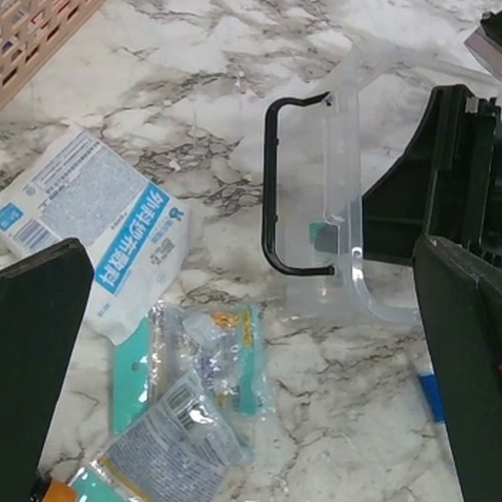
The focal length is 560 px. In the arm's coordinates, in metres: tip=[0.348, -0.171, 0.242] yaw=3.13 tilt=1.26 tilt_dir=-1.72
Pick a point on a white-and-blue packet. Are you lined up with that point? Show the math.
White-and-blue packet: at (94, 230)
Where the gripper would land if it went straight down: (119, 323)
Gap right in the image ≈ -0.020 m
Gap up in the image ≈ 0.055 m
Image right, in the arm's axes = (cos(yaw), sin(yaw)) = (cos(3.13), sin(3.13)) = (-1.000, 0.012)
Image up, in the arm's axes = (-sin(yaw), cos(yaw)) = (-0.012, -1.000)
Move = gap right * image right + gap up * image up = -0.020 * (-1.000, 0.012) + 0.055 * (-0.012, -1.000) = (0.019, -0.055) m
New position = tip + move = (0.348, -0.171) + (0.019, -0.055) = (0.367, -0.226) m
Distance to move = sqrt(0.019^2 + (-0.055)^2) = 0.058 m
Lined up (within 0.02 m)? 0.058 >= 0.02, so no
